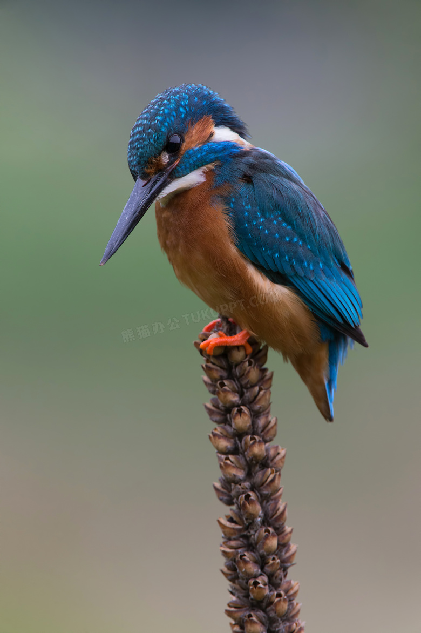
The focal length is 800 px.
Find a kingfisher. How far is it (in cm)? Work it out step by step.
Position in the image: (242, 235)
Opposite edges: (148, 106), (335, 387)
Apparent size = √((335 − 148)² + (387 − 106)²) = 338 px
True size ≈ 11.5 cm
Distance = focal length × true size ÷ apparent size = 800 × 11.5 ÷ 338 = 27.2 cm
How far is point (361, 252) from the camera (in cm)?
37.6
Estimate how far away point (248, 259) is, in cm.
27.1
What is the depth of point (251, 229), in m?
0.269
